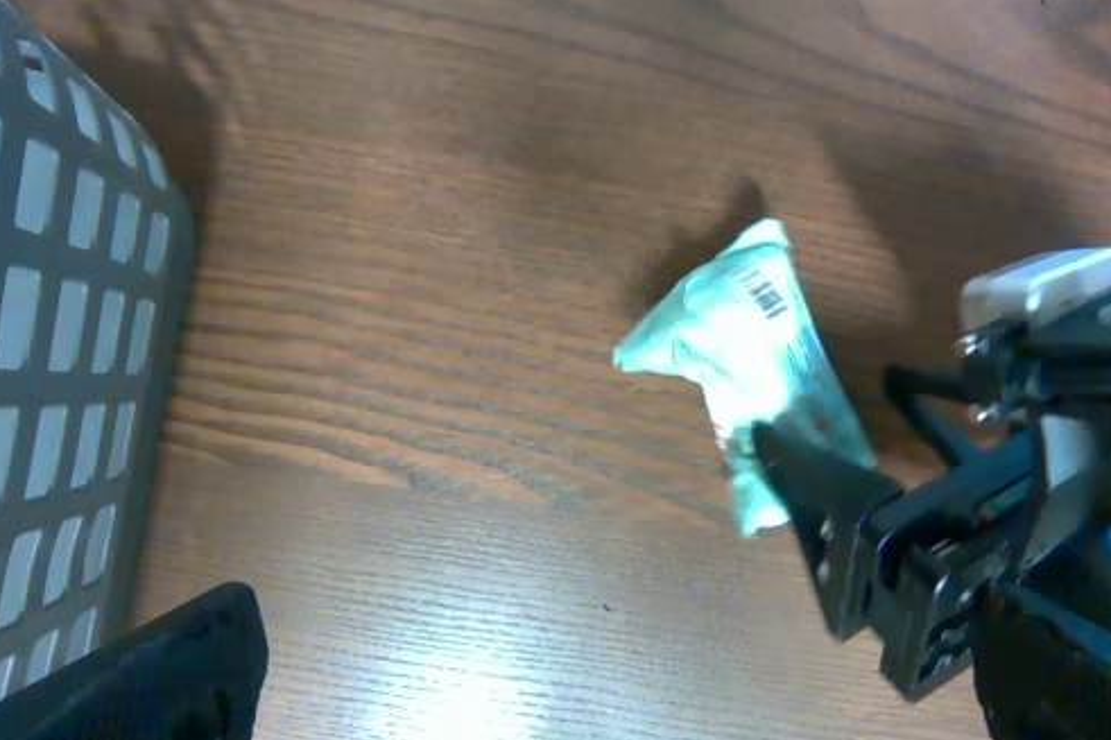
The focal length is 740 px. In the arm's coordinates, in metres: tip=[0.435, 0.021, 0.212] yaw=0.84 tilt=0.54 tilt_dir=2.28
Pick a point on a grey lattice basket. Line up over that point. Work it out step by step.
Grey lattice basket: pixel (35, 216)
Where the gripper would land: (568, 489)
Error right in the image ≈ -0.141 m
Error up in the image ≈ 0.079 m
Image right, in the arm's axes = (cos(yaw), sin(yaw)) = (cos(0.84), sin(0.84)) = (0.667, 0.745)
Image up, in the arm's axes = (-sin(yaw), cos(yaw)) = (-0.745, 0.667)
Move = error right * image right + error up * image up = -0.141 * (0.667, 0.745) + 0.079 * (-0.745, 0.667) = (-0.153, -0.052) m
Target = tip + move = (0.435, 0.021) + (-0.153, -0.052) = (0.282, -0.031) m
Length of the move = sqrt((-0.153)^2 + (-0.052)^2) = 0.162 m
Lined up before moving (within 0.02 m)? 0.162 >= 0.02, so no
